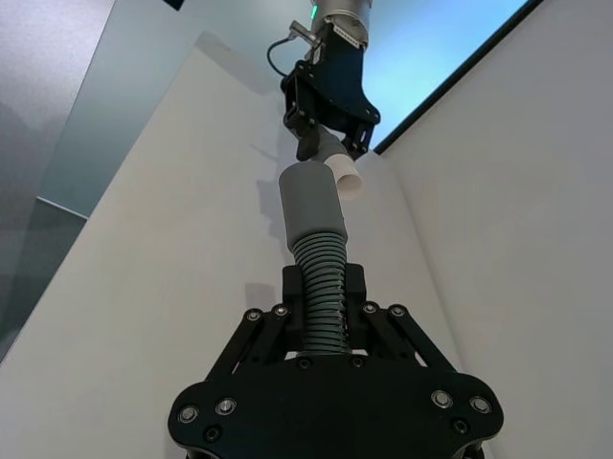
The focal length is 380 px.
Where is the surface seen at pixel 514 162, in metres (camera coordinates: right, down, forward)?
(0.386, -0.126, 0.698)

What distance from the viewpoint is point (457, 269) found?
27.14 inches

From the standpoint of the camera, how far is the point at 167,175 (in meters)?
0.385

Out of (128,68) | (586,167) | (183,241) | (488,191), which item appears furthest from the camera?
(128,68)

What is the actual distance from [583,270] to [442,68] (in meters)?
0.660

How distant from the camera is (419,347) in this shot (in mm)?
135

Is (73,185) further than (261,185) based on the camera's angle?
Yes

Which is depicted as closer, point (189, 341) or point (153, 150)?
point (189, 341)

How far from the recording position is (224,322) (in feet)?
1.013

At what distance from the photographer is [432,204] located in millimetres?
826

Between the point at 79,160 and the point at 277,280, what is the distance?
0.939 meters

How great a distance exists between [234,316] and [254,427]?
23.0cm

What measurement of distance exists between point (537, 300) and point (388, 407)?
54.8cm

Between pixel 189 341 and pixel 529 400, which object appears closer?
pixel 189 341

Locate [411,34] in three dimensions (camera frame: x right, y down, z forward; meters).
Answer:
(0.254, -0.480, 0.920)

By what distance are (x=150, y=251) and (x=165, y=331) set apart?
0.075m

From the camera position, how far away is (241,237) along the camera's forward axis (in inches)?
15.36

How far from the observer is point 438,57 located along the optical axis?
3.143 ft

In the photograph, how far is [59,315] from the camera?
237 millimetres

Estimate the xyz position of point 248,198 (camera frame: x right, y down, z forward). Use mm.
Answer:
(-69, -36, 438)

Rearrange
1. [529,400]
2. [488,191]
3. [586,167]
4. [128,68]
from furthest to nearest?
1. [128,68]
2. [488,191]
3. [586,167]
4. [529,400]

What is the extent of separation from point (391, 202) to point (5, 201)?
41.67 inches

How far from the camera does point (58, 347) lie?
0.224 meters
